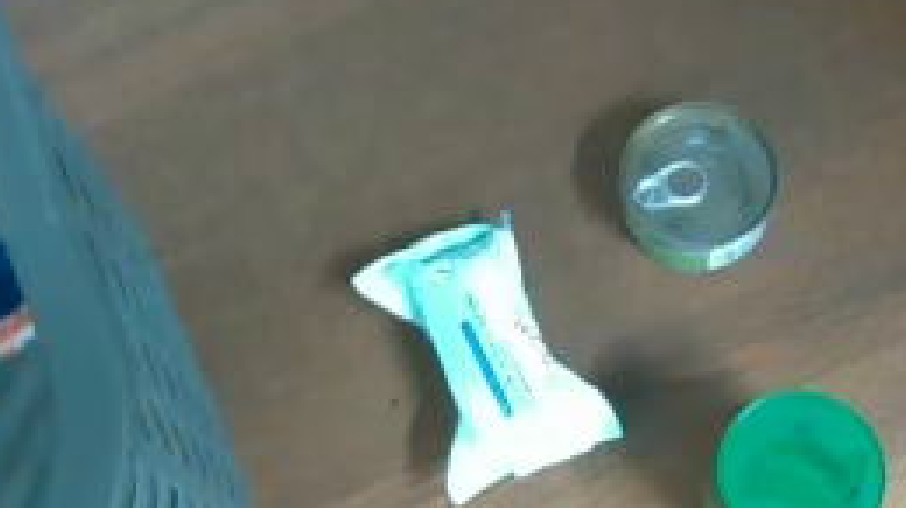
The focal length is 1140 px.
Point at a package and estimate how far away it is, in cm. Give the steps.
Pixel: (449, 282)
Edges: (434, 237), (538, 467)
Apparent size = √((538 - 434)² + (467 - 237)²) = 252 px
Real size ≈ 12.0 cm
Depth = focal length · real size / apparent size = 1140 · 12.0 / 252 = 54.3 cm
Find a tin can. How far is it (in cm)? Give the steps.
Pixel: (697, 173)
Edges: (697, 103), (697, 271)
Apparent size = 271 - 103 = 168 px
Real size ≈ 8.1 cm
Depth = focal length · real size / apparent size = 1140 · 8.1 / 168 = 55.0 cm
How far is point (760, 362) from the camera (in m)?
0.544
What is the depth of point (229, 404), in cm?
55.2
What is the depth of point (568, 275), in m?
0.563
